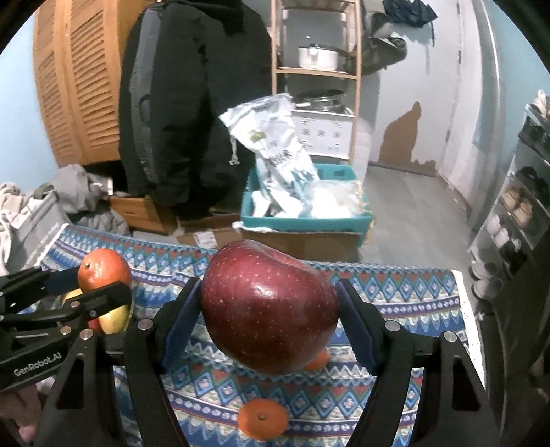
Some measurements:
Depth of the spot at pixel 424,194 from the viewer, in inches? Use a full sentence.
The spot at pixel 424,194 lies at roughly 51.1 inches from the camera.
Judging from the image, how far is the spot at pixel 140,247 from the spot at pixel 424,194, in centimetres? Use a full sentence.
Measured point to point, the spot at pixel 140,247 and the spot at pixel 424,194 are 165.4 centimetres apart.
